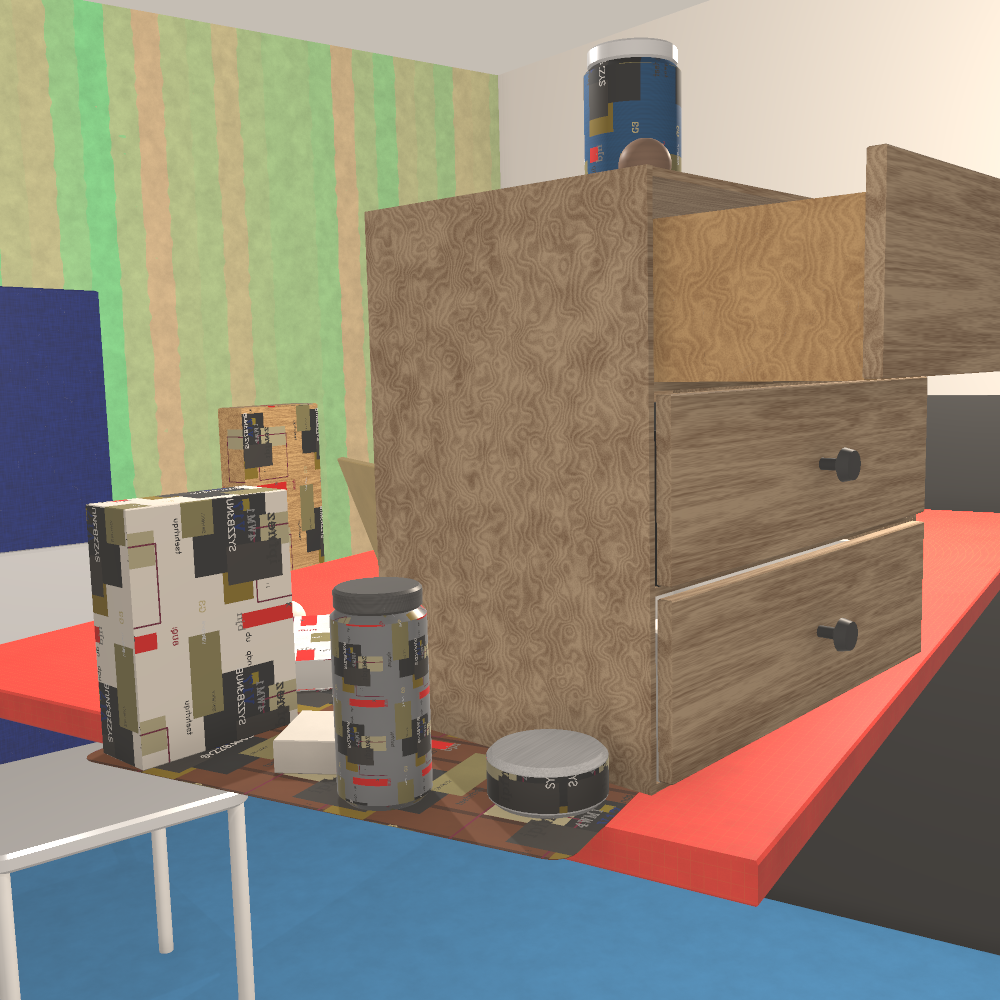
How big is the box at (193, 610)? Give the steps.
True span: about 20.6 cm
Opposite edges: (185, 492), (204, 750)
Apparent span = sqrt((204 - 185)^2 + (750 - 492)^2) = 259 px
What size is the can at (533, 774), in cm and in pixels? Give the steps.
True span: about 8.2 cm
Opposite edges: (487, 774), (608, 774)
Apparent span = 608 - 487 = 121 px
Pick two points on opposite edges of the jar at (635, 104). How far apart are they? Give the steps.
True span: about 7.8 cm
Opposite edges: (584, 106), (680, 104)
Apparent span = sqrt((680 - 584)^2 + (106 - 104)^2) = 96 px
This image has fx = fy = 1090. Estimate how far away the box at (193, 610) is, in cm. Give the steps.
Distance = focal length * true span / apparent span = 1090 * 20.6 / 259 = 86.7 cm
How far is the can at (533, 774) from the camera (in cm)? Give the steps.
Distance = focal length * true span / apparent span = 1090 * 8.2 / 121 = 73.9 cm
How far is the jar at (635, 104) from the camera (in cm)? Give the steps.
Distance = focal length * true span / apparent span = 1090 * 7.8 / 96 = 88.6 cm
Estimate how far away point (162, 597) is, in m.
0.83
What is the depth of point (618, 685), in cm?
76.7
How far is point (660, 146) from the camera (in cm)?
80.7
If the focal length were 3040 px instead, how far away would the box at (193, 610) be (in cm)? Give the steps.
Distance = focal length * true span / apparent span = 3040 * 20.6 / 259 = 241.8 cm
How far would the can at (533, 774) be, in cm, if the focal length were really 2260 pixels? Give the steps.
Distance = focal length * true span / apparent span = 2260 * 8.2 / 121 = 153.2 cm
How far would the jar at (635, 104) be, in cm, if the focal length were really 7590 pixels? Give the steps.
Distance = focal length * true span / apparent span = 7590 * 7.8 / 96 = 616.7 cm
